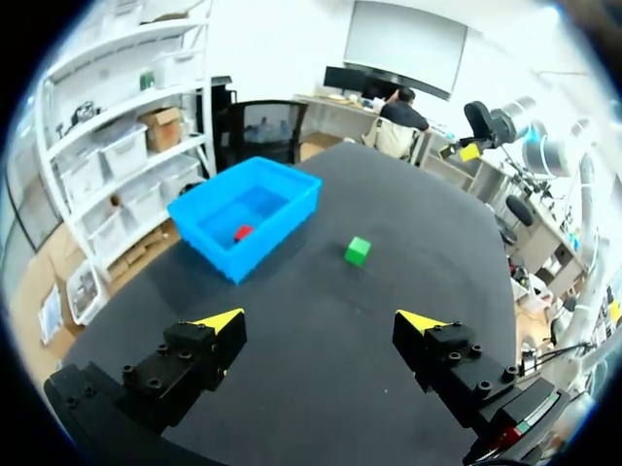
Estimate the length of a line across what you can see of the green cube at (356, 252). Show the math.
Real size ≈ 4.1 cm
Edges: (352, 262), (363, 239)
Size in the image = sqrt((363 - 352)^2 + (262 - 239)^2) = 25 px
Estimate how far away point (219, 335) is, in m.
0.076
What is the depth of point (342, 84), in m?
2.331
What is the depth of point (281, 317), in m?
0.246
